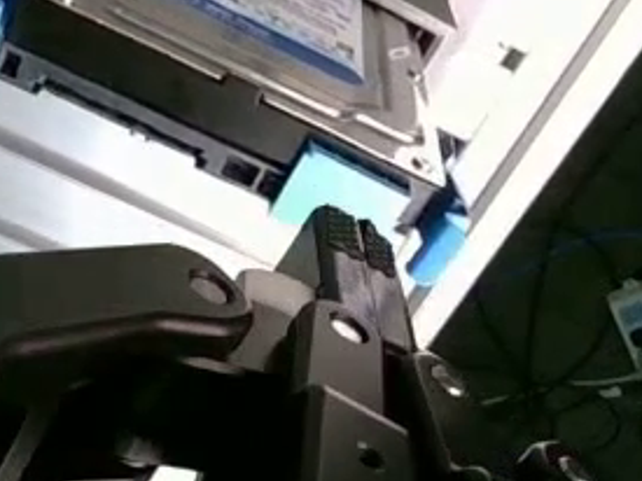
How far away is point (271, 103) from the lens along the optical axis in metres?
0.20

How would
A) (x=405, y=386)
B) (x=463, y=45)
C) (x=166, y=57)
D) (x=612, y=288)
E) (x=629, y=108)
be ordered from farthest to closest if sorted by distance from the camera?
(x=612, y=288), (x=629, y=108), (x=463, y=45), (x=166, y=57), (x=405, y=386)

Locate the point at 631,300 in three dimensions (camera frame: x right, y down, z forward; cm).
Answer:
(45.2, 8.9, 136.3)

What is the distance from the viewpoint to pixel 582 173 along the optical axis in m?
1.28

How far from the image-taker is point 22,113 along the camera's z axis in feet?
1.22

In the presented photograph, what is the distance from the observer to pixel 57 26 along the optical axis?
7.66 inches

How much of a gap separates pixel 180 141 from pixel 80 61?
2.7 centimetres

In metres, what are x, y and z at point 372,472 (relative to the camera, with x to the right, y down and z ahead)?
(0.005, 0.023, 0.092)

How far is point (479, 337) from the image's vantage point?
141.9 centimetres

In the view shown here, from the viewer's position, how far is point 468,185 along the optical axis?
1.260 ft

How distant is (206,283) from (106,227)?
28.8 cm

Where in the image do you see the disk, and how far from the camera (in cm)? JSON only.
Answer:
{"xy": [213, 12], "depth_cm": 22.6}

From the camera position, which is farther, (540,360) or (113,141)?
(540,360)

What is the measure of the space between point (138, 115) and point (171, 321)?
10.8 cm

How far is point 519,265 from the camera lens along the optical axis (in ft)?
4.45

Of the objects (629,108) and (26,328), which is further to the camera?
(629,108)

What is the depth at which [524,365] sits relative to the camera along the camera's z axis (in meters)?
1.44

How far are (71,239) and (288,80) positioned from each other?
213 millimetres
